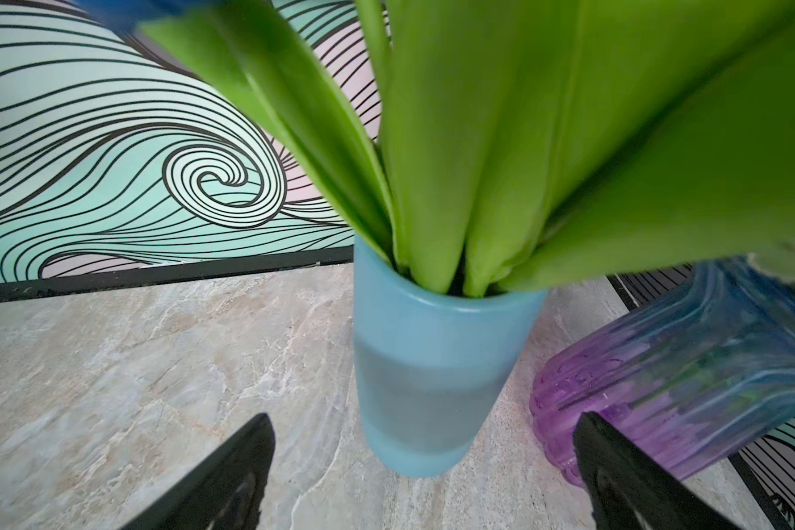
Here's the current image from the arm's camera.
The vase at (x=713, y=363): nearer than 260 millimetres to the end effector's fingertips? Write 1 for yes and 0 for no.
1
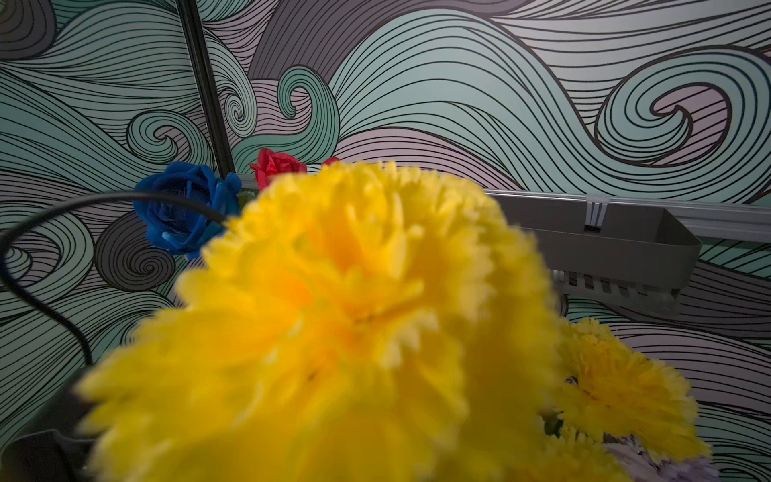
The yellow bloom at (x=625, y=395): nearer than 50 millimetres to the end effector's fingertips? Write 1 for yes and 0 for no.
0
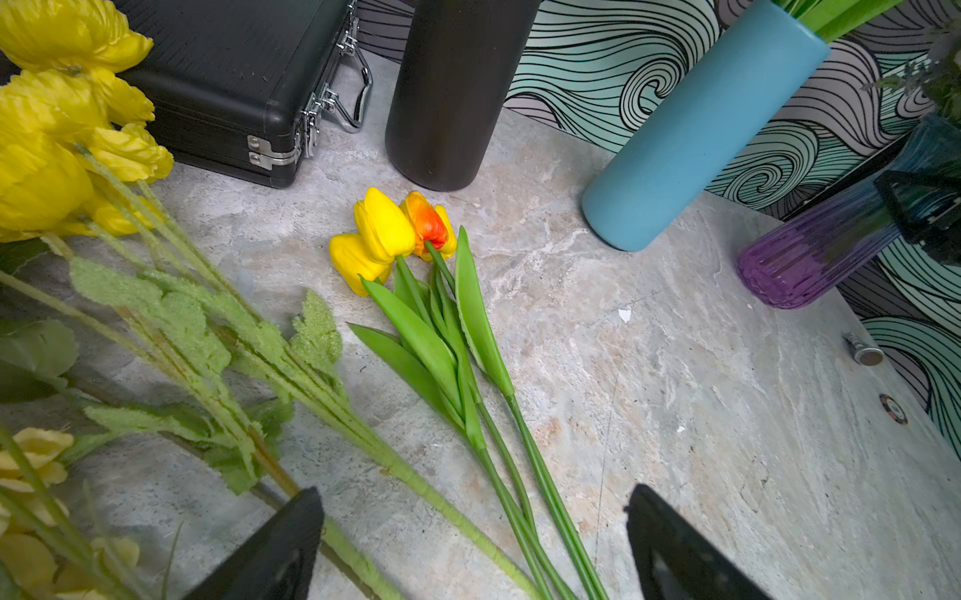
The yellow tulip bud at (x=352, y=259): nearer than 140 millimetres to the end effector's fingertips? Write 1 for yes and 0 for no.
0
